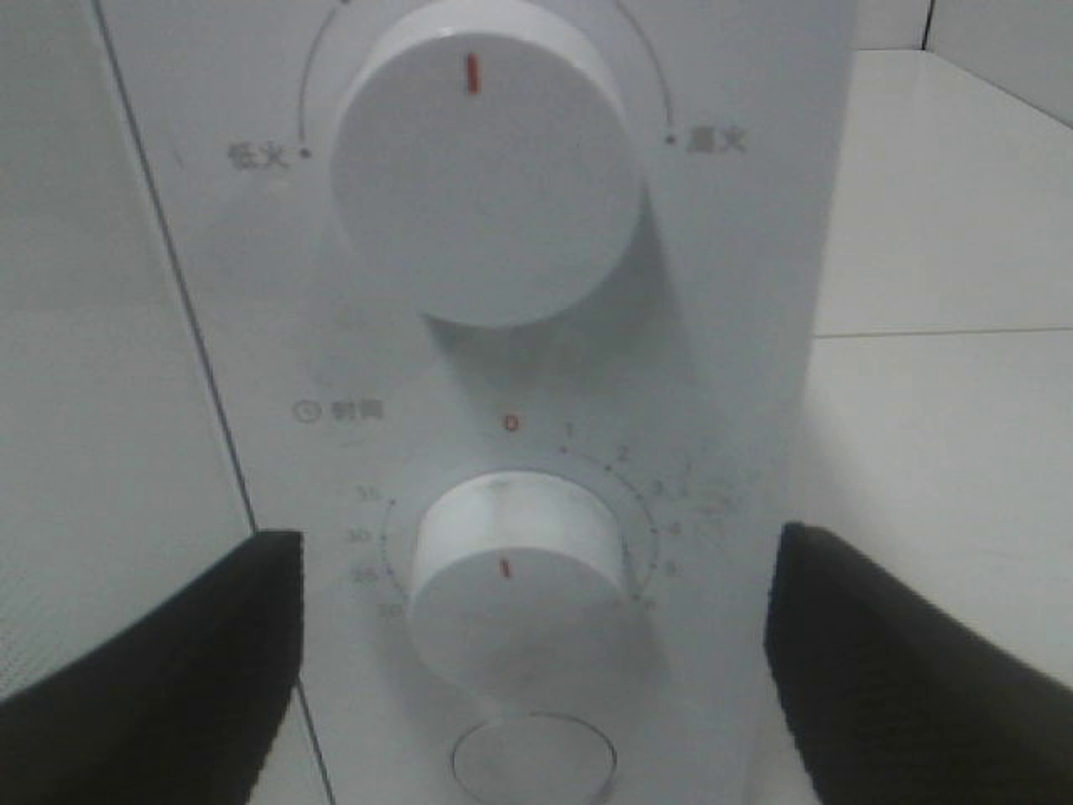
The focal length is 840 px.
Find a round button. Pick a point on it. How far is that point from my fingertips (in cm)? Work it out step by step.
Where the fingertips would meet: at (537, 588), depth ≈ 12.0 cm
Round button: at (533, 763), depth ≈ 18.3 cm
Forward = object depth − fingertip depth = 18.3 − 12.0 = 6.3 cm
Right of the fingertips ≈ -0.1 cm
Down from the fingertips ≈ 5.4 cm
Straight-line distance = √(forward² + right² + down²) = √(6.3² + (-0.1)² + 5.4²) = 8.3 cm
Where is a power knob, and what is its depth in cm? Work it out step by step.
Pixel: (488, 168)
Opposite edges: (329, 164), (637, 164)
Size in pixels = 637 − 329 = 308 px
Physical size ≈ 3.5 cm
Depth = focal length × physical size ÷ size in pixels = 840 × 3.5 ÷ 308 = 9.5 cm
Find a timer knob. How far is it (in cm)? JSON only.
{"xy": [512, 562], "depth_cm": 12.9}
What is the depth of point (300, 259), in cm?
12.0
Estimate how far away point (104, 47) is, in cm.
10.5
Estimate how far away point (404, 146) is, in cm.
9.5
